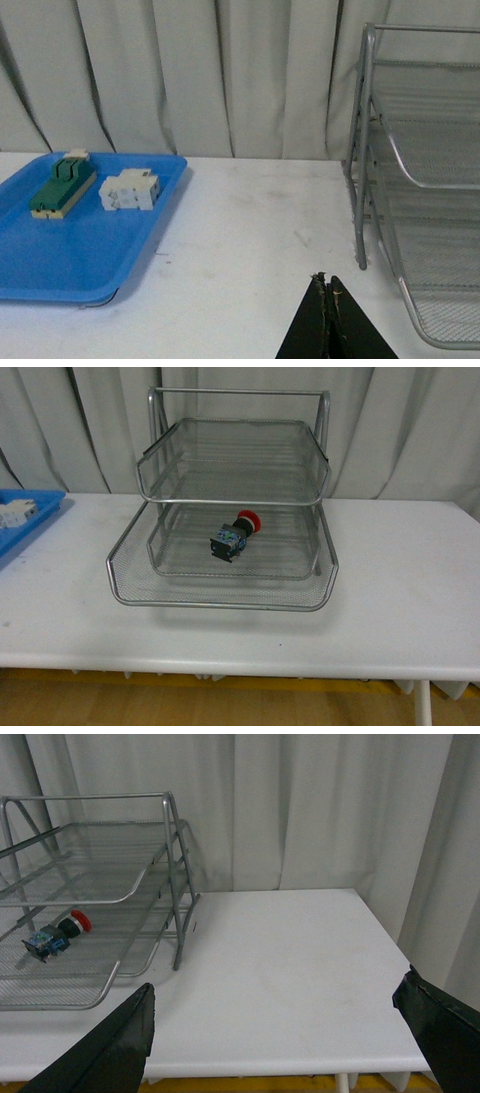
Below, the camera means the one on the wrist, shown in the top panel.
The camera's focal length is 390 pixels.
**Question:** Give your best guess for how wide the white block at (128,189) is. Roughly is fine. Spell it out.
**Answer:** three inches

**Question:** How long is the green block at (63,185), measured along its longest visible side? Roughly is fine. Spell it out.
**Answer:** five inches

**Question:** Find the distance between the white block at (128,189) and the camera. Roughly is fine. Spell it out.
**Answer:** twenty-two inches

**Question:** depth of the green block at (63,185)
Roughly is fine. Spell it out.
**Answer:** twenty-three inches

